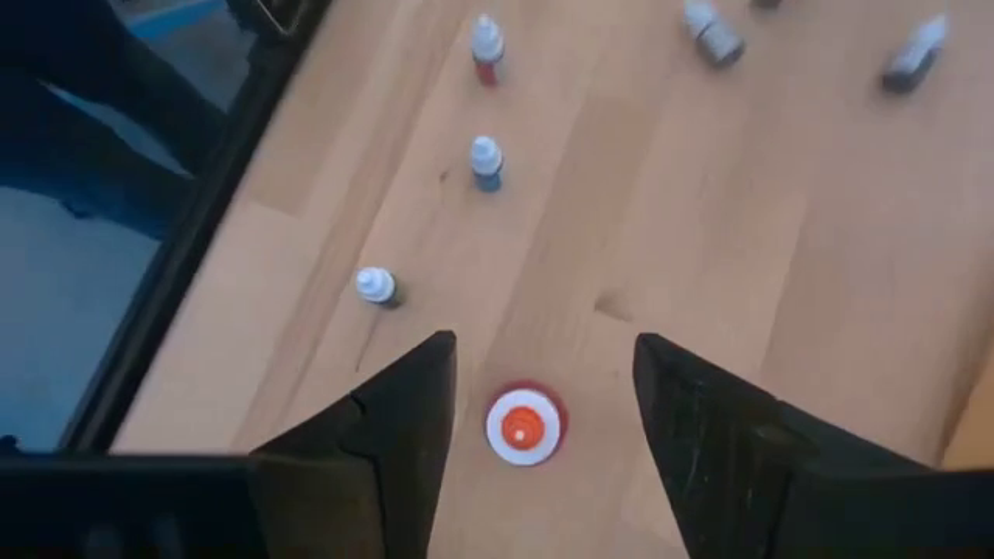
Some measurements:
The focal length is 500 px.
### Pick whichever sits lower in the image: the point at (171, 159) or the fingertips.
In the image, the fingertips appear lower than the point at (171, 159).

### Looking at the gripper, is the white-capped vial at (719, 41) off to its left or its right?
Right, judging by the image.

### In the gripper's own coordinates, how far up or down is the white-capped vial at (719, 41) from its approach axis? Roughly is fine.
It's 8 cm up.

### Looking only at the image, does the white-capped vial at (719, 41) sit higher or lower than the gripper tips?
In the image, the white-capped vial at (719, 41) appears higher than the gripper tips.

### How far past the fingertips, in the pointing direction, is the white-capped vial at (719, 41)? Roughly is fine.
Estimated 23 cm.

